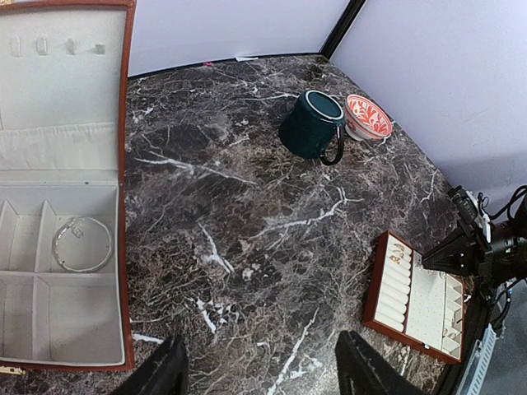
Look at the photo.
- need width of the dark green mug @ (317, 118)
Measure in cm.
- The breadth of the dark green mug @ (317, 118) is about 9.0 cm.
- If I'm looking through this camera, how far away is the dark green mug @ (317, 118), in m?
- The dark green mug @ (317, 118) has a depth from the camera of 0.401 m.
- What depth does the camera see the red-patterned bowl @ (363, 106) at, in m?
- Seen from the camera, the red-patterned bowl @ (363, 106) lies at a depth of 0.565 m.
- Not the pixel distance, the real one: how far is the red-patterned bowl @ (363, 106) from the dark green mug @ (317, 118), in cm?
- Between the red-patterned bowl @ (363, 106) and the dark green mug @ (317, 118), the distance is 23.2 cm.
